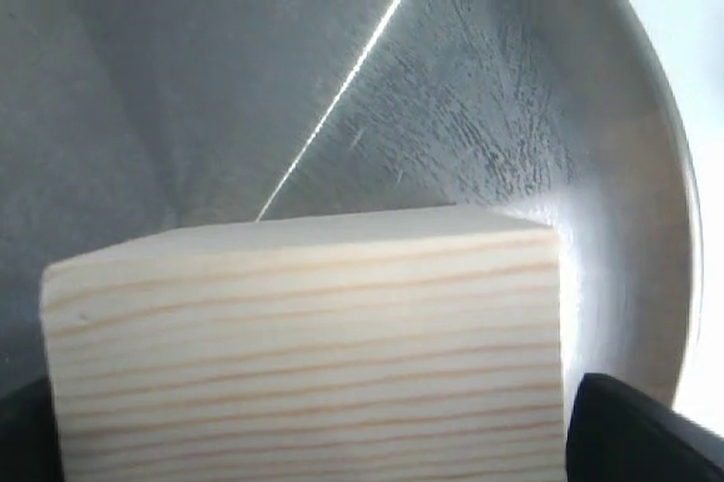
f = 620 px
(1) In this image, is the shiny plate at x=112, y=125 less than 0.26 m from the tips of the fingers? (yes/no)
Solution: yes
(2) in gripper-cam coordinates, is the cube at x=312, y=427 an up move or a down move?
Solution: up
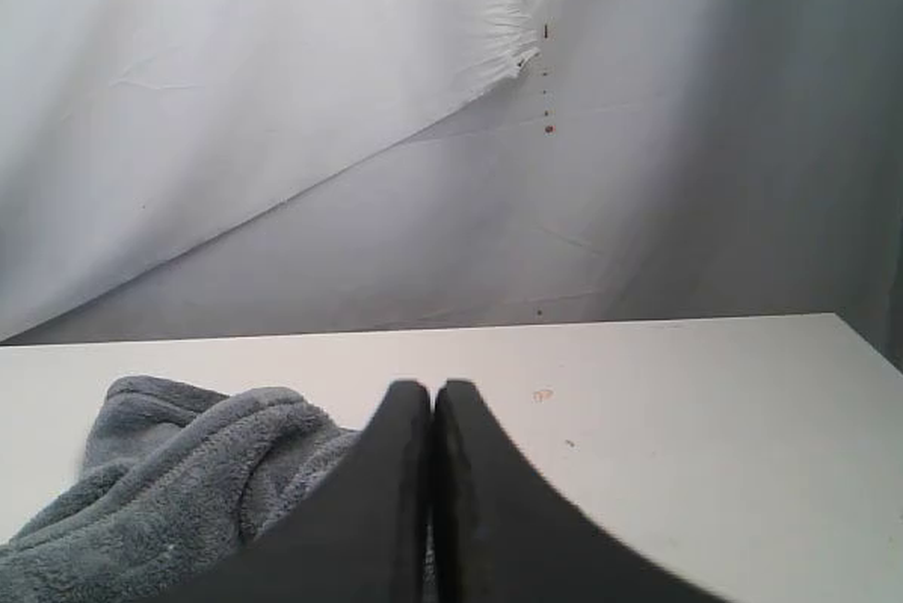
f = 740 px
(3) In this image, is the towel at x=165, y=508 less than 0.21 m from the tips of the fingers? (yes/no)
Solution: no
